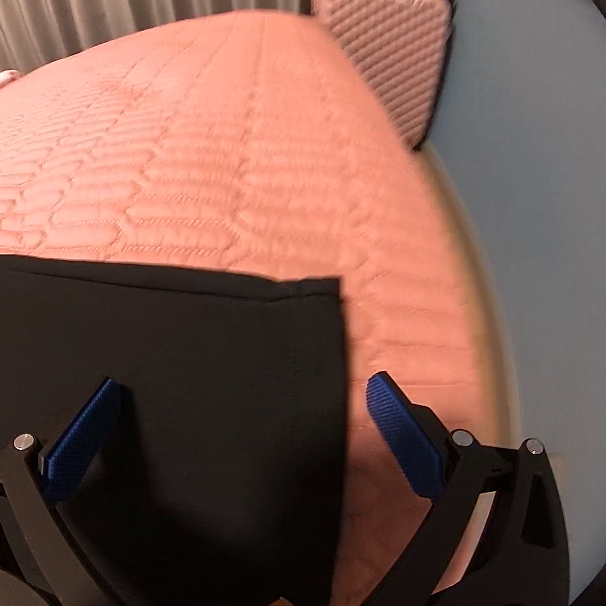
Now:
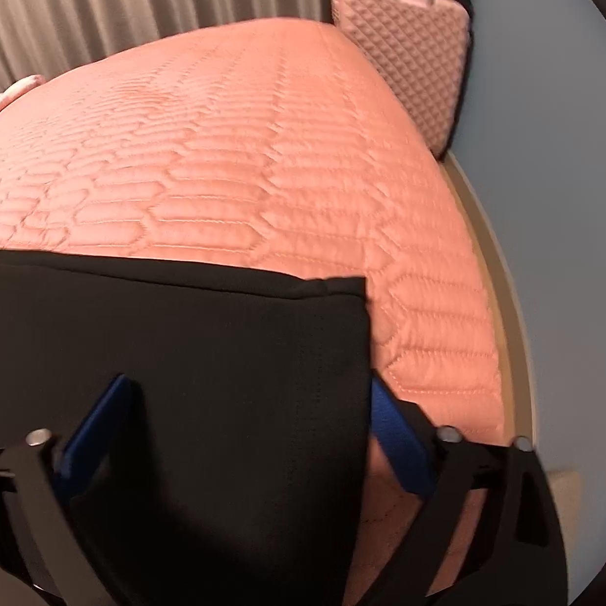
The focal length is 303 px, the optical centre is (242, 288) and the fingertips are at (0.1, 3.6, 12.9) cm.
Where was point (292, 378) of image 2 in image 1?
[269, 378]
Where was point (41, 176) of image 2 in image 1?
[16, 176]
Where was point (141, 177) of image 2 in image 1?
[116, 176]
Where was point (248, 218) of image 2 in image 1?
[224, 219]
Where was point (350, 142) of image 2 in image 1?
[326, 139]
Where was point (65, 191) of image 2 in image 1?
[41, 192]
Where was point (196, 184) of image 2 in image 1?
[171, 184]
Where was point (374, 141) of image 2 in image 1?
[351, 138]
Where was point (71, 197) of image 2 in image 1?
[47, 198]
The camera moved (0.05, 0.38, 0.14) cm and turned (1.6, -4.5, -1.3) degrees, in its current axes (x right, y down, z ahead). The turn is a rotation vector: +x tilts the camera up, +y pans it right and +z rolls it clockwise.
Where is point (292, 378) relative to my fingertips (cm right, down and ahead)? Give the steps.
In image 1: (269, 378)
Lens distortion: small
With the camera's turn undone = (269, 378) rotated by (-1.6, 4.5, 1.3) degrees = (291, 389)
Shift in y = 389 - 378 = 11 px
Pixels from centre = 389 - 288 = 101 px
Depth = (focal length · move down - pixels from centre · move ahead) / shift = (303 · 0.38 - 101 · 0.14) / 11 = (115.14 - 14.14) / 11 = 101 / 11 = 9.2 cm
Right of the camera = (x - centre x) · depth / focal length = (292 - 242) · 9.2 / 303 = 1.5 cm
Down from the camera = (y - centre y) · depth / focal length = (378 - 288) · 9.2 / 303 = 2.7 cm
From the fingertips = (right, down, depth) - fingertips = (1.5, 2.7, 9.2) - (0.1, 3.6, 12.9) = (1.4, -0.9, -3.7) cm
If I closed now, would that point be between the fingertips? maybe
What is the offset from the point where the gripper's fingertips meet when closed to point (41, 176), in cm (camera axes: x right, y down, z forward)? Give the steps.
In image 1: (16, 176)
Lens distortion: too large to triangulate
Depth ≈ 21.2 cm
Right of the camera ≈ -17.9 cm
Down from the camera ≈ -10.0 cm
From the fingertips = (right, down, depth) - fingertips = (-17.9, -10.0, 21.2) - (0.1, 3.6, 12.9) = (-18.0, -13.6, 8.3) cm
If I closed now, would that point be between the fingertips? no
